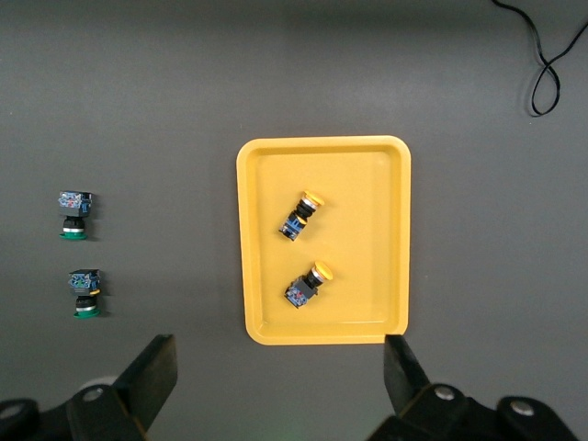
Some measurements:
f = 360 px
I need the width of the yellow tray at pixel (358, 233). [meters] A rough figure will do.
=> 0.27 m, roughly.
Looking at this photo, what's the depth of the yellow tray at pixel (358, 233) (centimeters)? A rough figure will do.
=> Its depth is about 59 cm.
